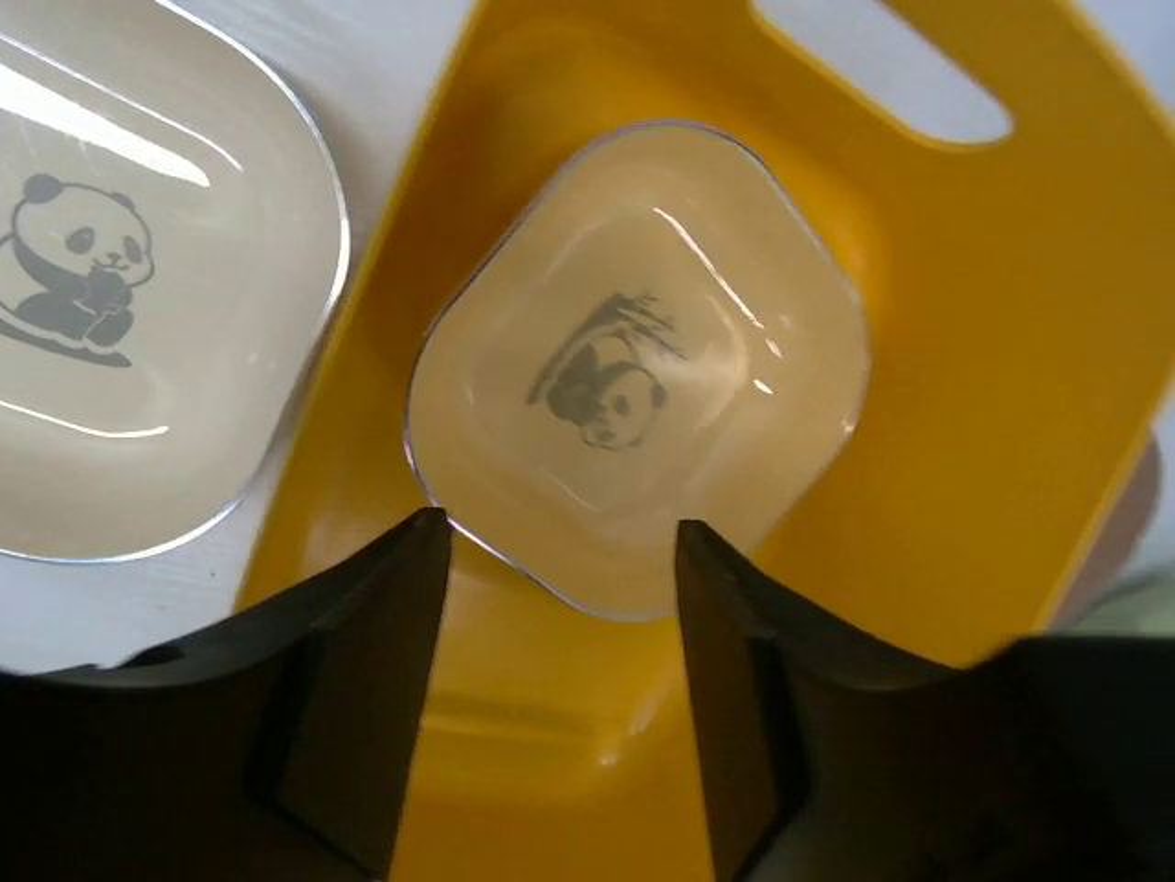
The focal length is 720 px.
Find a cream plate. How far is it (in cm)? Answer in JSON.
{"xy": [650, 362], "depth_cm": 25.7}
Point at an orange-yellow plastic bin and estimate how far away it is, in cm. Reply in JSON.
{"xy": [1010, 265], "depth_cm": 22.7}
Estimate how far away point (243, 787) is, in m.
0.065
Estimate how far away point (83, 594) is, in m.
0.227
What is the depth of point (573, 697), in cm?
30.4
